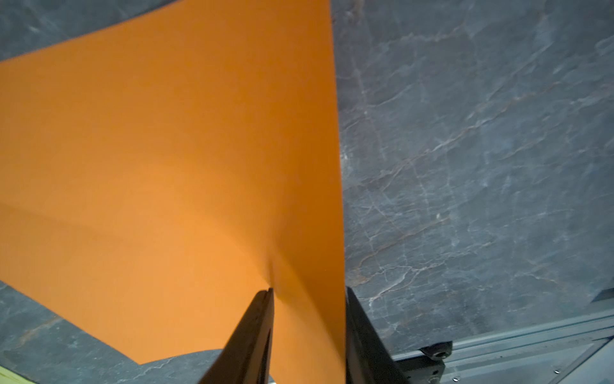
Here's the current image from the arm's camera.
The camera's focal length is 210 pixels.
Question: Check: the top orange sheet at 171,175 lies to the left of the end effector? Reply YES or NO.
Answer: YES

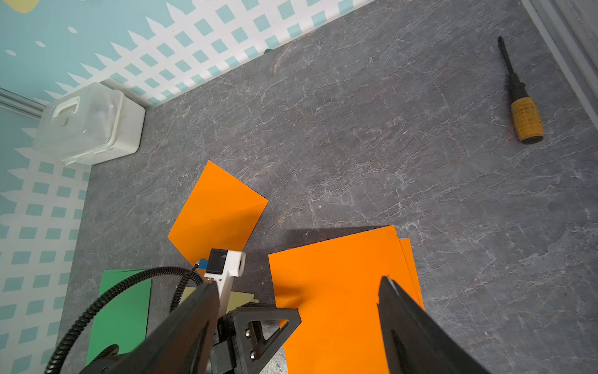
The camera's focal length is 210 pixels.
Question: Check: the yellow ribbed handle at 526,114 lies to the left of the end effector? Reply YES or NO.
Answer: NO

